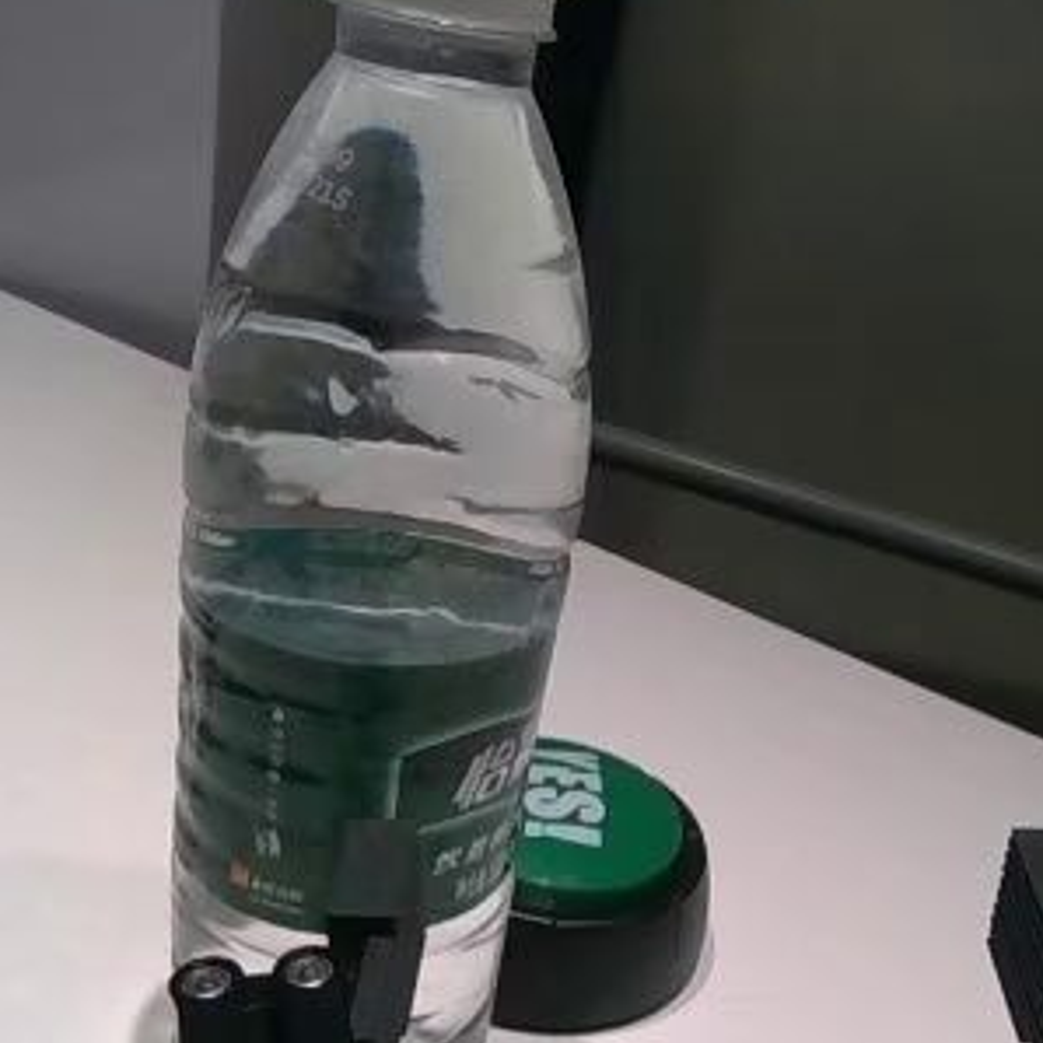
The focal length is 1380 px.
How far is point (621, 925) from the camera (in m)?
0.28
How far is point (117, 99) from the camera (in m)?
0.66
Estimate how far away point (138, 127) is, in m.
0.66
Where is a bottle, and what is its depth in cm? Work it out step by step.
Pixel: (390, 362)
Edge pixels: (188, 489), (575, 527)
Size in the image = sqrt((575 - 188)**2 + (527 - 489)**2) = 389 px
Actual size ~ 5.2 cm
Distance = focal length * actual size / size in the image = 1380 * 5.2 / 389 = 18.4 cm
